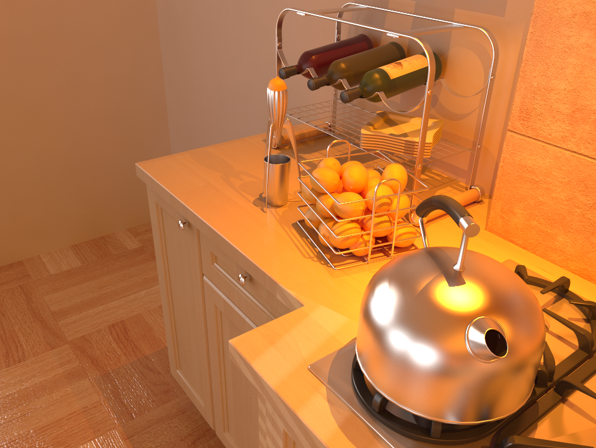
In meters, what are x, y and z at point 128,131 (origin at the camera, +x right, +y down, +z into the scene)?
(-0.82, -0.44, 2.66)

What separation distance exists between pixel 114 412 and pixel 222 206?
0.99 metres

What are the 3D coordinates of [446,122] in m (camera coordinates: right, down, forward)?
(0.37, -0.25, 1.36)

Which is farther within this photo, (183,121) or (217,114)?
(183,121)

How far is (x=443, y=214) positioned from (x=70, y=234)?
2063 mm

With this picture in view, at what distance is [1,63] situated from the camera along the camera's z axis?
222 cm

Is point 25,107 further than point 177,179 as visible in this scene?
Yes

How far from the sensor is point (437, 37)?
4.29 ft

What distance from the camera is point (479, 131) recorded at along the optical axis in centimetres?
121

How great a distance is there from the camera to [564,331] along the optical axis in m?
0.87

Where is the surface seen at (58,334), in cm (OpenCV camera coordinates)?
(-94, 43, 216)

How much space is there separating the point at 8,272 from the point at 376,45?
198 centimetres

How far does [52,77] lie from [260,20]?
3.42ft

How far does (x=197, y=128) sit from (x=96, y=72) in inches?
19.9

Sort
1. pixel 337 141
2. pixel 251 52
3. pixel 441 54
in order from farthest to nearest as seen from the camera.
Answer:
1. pixel 251 52
2. pixel 441 54
3. pixel 337 141

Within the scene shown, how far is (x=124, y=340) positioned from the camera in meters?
2.13

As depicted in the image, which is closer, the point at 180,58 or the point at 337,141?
the point at 337,141

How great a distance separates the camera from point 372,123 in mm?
1261

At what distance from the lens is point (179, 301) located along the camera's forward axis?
156 centimetres

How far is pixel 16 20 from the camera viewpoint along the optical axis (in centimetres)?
219

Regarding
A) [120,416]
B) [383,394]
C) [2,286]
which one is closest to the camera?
[383,394]

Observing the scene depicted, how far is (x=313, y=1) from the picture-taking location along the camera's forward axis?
1.63 meters

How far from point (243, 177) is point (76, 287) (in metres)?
1.40
